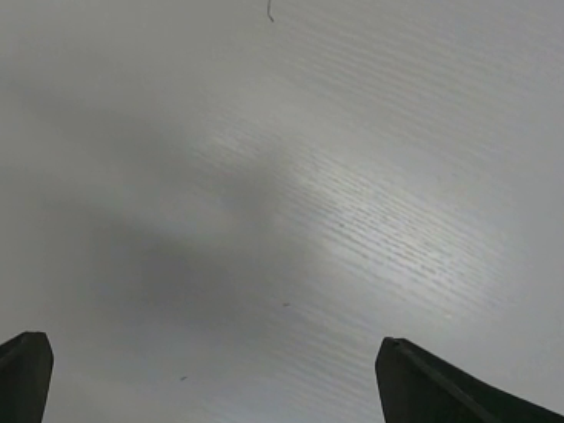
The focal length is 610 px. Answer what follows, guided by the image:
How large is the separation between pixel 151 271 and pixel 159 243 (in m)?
0.015

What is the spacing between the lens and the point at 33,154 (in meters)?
0.301

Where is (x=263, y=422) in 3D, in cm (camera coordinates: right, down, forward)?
(-1.0, 11.2, 31.4)

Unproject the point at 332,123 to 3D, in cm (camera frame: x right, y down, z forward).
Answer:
(2.4, -4.3, 30.7)

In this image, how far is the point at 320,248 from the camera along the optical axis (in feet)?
1.018

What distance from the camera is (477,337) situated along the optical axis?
31.6cm

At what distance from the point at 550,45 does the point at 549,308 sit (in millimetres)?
129

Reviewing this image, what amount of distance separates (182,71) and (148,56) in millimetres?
18

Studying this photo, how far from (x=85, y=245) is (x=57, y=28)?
0.109m

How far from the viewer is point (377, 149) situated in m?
0.309

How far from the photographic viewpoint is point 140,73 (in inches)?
11.88

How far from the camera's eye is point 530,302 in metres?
0.316

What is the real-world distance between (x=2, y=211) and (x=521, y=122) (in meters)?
0.265

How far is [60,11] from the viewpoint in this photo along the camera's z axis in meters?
0.299

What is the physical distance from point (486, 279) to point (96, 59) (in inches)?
8.85

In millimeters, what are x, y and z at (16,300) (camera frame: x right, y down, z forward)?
(-141, 47, 305)

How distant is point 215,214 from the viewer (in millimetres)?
307

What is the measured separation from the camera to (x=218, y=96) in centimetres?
30.4
